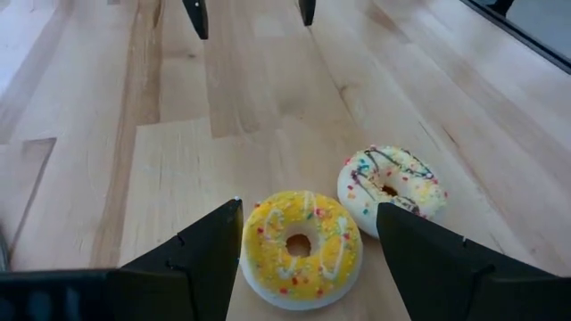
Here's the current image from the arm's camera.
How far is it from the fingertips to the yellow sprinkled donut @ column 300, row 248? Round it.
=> 2 cm
